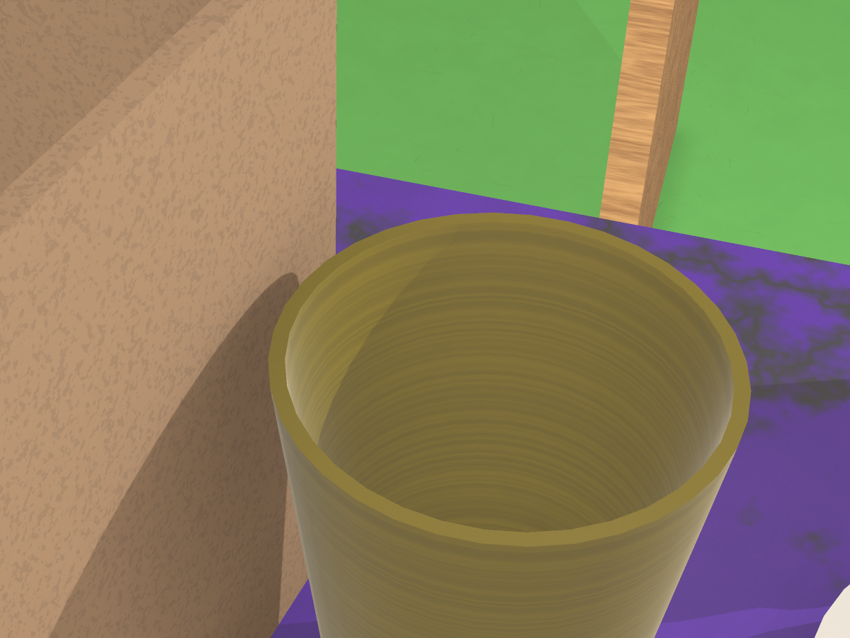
<question>What's the z-distance of the spot at (x=692, y=126) from the camera? [inches]</question>
<answer>86.3in.</answer>
<question>When you look at this photo, can you tell me which of the two, the spot at (x=149, y=52) or the spot at (x=397, y=163), is positioned farther away from the camera that took it?</question>
<answer>The spot at (x=397, y=163).</answer>
<question>Which one is farther, camera-wise: the spot at (x=462, y=110) or the spot at (x=254, y=264)?</question>
<answer>The spot at (x=462, y=110).</answer>
<question>For my depth test, please say which of the spot at (x=421, y=384) and the spot at (x=77, y=454) is the farther object.</question>
<answer>The spot at (x=421, y=384).</answer>
<question>distance from the spot at (x=149, y=52) to the spot at (x=254, y=264)? [inches]</question>
<answer>2.0in.</answer>
